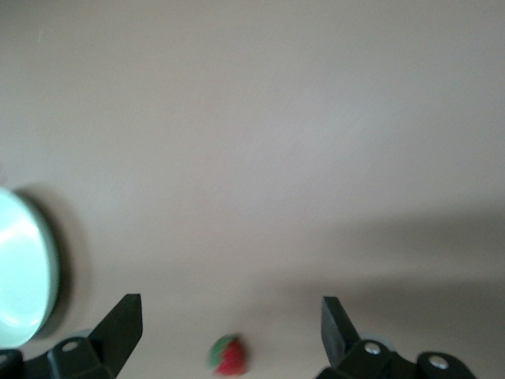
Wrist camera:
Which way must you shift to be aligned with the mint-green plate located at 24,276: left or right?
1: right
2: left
2
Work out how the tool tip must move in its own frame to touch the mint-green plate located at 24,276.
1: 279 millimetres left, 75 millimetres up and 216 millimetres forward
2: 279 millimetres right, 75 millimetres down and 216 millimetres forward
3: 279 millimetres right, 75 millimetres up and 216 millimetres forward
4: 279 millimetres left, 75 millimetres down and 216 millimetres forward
4
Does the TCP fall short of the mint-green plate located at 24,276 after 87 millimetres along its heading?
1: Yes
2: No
1
